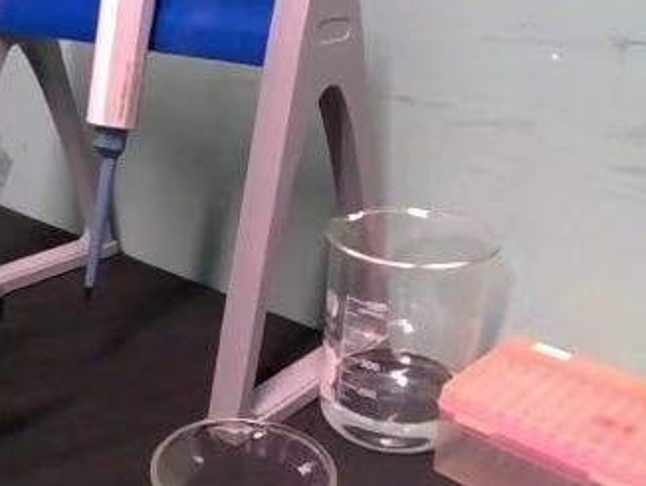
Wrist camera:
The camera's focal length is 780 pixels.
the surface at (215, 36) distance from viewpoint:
429mm
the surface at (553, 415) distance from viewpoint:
395mm
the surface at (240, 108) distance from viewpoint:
577mm
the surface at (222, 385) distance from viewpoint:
428mm
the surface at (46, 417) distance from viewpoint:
442mm
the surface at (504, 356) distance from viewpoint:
444mm
